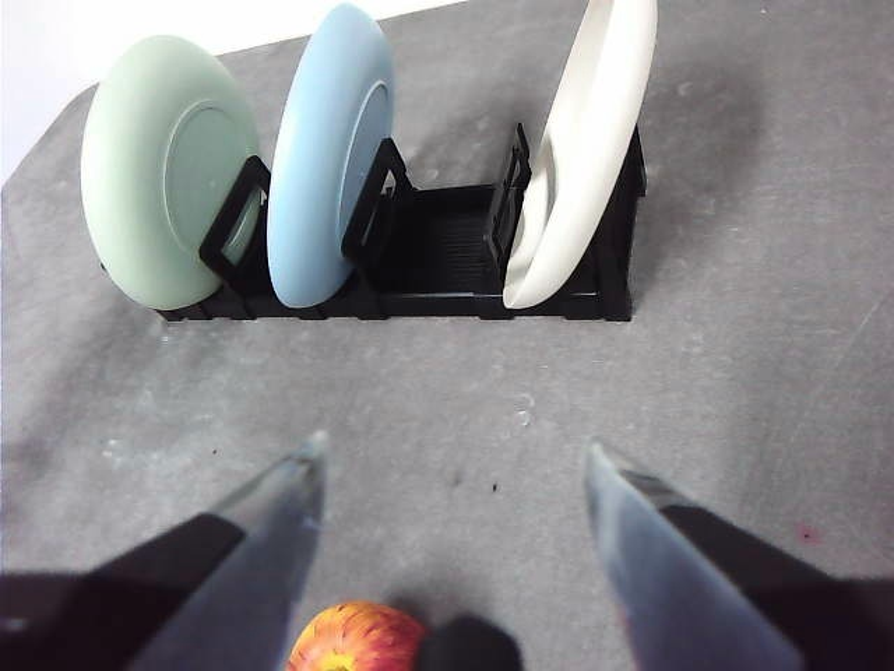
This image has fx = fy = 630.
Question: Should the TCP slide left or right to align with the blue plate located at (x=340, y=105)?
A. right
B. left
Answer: B. left

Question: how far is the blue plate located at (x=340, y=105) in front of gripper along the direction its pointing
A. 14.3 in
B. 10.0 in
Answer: B. 10.0 in

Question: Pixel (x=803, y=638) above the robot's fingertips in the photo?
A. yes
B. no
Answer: B. no

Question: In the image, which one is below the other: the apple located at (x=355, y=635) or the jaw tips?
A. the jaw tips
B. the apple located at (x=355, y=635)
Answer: B. the apple located at (x=355, y=635)

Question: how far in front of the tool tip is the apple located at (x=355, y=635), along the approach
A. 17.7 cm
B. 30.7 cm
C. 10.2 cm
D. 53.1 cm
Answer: C. 10.2 cm

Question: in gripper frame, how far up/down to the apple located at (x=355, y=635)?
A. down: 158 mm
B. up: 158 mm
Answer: A. down: 158 mm

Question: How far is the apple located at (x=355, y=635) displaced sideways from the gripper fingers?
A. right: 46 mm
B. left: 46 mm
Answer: B. left: 46 mm

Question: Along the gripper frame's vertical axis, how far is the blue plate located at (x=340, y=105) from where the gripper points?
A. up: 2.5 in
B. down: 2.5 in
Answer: A. up: 2.5 in

